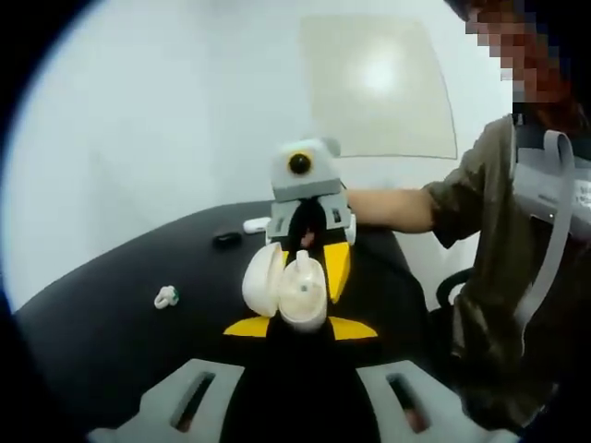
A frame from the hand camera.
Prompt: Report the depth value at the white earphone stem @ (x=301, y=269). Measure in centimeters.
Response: 12.2

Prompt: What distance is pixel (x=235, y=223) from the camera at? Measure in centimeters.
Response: 44.3

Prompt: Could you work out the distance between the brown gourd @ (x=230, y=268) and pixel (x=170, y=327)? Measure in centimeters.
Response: no brown gourd in this image

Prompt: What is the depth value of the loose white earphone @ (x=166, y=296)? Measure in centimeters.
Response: 14.6

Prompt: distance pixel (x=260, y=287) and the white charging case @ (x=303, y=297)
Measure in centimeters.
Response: 2.5

